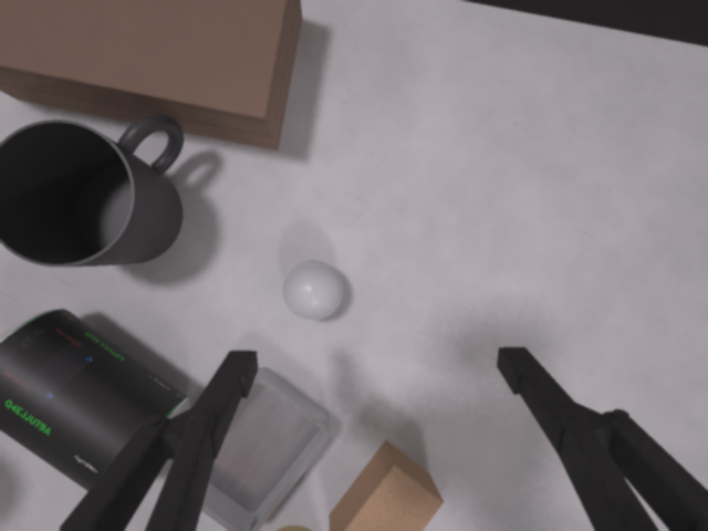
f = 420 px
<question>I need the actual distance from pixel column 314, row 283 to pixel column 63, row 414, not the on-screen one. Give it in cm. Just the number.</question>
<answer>16.1</answer>
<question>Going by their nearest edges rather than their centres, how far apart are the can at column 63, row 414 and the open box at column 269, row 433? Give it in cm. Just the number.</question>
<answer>1.9</answer>
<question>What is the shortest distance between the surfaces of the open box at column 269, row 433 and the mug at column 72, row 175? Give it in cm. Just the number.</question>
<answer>10.9</answer>
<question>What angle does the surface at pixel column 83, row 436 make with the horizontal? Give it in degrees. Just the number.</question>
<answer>7</answer>
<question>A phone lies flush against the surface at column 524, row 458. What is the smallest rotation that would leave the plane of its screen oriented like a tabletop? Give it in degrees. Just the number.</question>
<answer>0</answer>
